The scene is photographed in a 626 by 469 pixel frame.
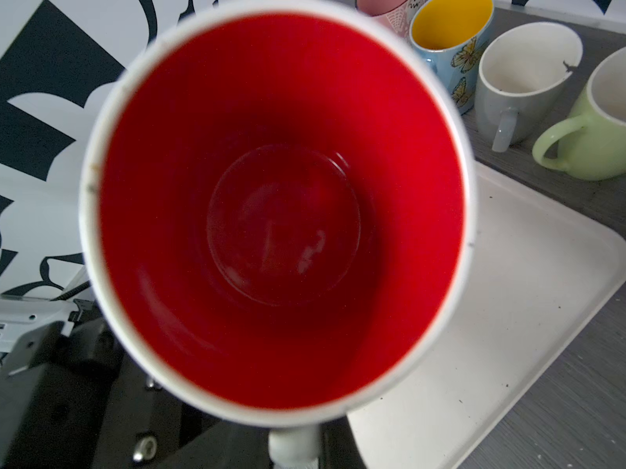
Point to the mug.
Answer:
[275,211]

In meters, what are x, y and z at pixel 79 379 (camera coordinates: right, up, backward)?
(-0.083, -0.048, -0.093)

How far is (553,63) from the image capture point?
25.4 centimetres

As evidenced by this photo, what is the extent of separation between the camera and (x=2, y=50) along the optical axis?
0.398 meters

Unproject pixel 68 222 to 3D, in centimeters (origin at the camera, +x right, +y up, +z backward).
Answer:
(-54.8, 2.5, -58.7)

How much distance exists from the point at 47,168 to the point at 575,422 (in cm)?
85.8

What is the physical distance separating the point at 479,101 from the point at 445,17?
11.4 centimetres

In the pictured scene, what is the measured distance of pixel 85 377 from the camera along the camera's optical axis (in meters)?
0.095

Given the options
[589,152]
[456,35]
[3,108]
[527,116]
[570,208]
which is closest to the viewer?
[589,152]

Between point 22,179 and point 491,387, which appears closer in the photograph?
point 491,387

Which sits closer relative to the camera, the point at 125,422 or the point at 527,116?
the point at 125,422

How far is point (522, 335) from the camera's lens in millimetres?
277

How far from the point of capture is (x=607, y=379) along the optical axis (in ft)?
0.805

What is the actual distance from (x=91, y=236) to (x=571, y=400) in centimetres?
38.2

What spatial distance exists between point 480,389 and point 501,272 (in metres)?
0.122

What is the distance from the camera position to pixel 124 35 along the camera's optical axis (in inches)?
18.79

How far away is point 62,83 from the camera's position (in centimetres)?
46.0

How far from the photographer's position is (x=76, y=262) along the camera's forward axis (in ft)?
2.115
